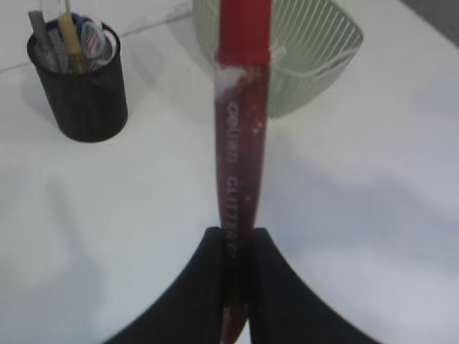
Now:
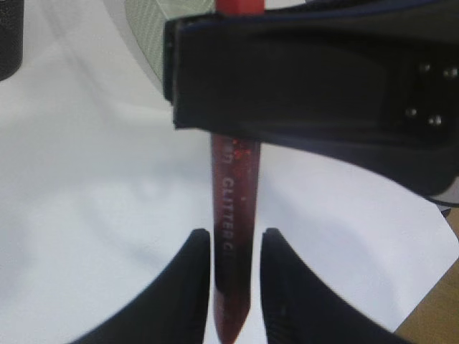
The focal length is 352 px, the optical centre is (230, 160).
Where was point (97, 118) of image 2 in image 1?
[198, 146]
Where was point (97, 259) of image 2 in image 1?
hidden
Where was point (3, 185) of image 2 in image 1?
[138, 221]
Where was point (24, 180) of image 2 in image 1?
[153, 214]
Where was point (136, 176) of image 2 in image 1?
hidden
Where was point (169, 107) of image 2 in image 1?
hidden
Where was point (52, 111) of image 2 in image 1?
[160, 149]
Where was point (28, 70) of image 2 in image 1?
[133, 120]
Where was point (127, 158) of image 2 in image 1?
hidden
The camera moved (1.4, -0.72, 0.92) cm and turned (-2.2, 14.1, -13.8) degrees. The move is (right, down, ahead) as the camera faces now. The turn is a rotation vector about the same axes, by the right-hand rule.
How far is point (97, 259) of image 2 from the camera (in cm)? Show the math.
Match in image 1: hidden, so can't triangulate
Estimated depth: about 33.0 cm
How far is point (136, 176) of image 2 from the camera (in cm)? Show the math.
Match in image 1: hidden, so can't triangulate
Estimated depth: about 38.5 cm
